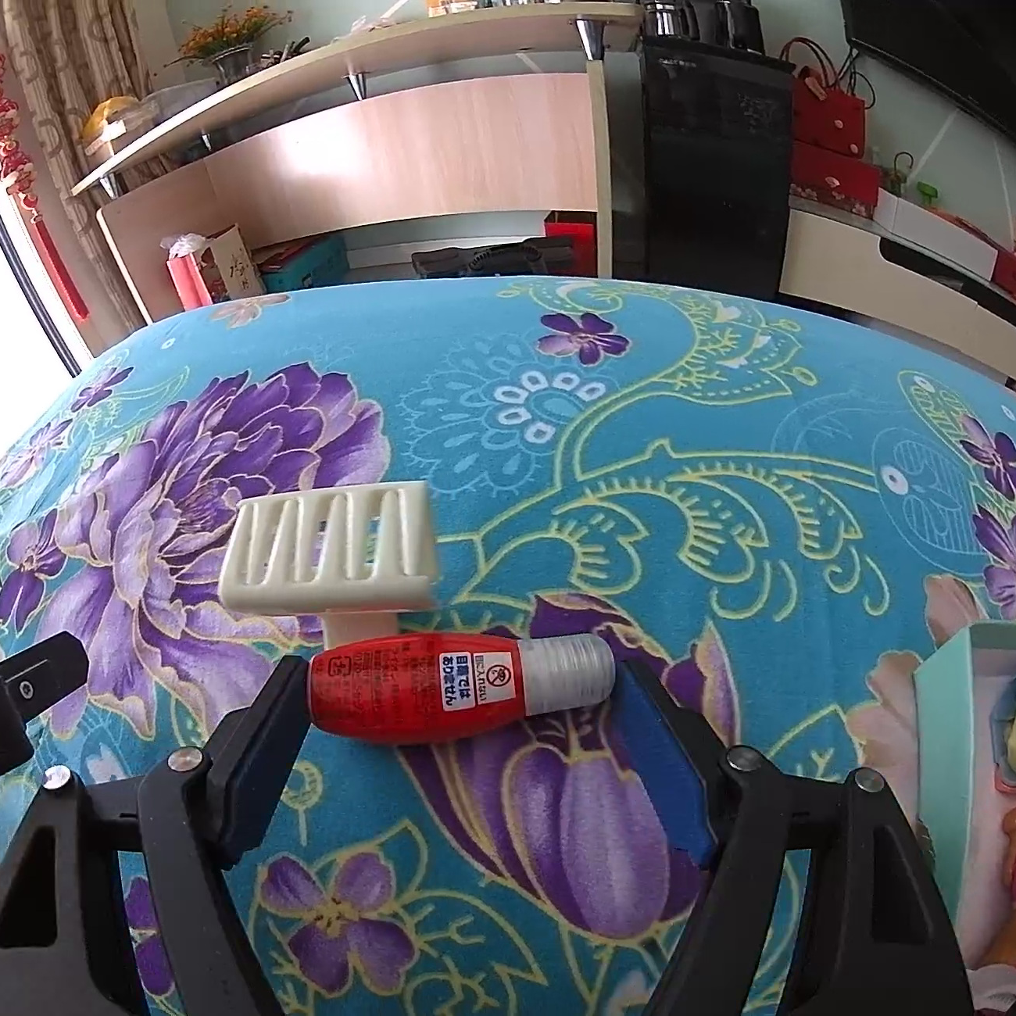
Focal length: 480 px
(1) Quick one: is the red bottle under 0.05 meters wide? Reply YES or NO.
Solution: YES
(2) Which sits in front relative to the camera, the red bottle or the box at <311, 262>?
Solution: red bottle
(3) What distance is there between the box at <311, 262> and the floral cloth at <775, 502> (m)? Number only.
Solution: 1.538
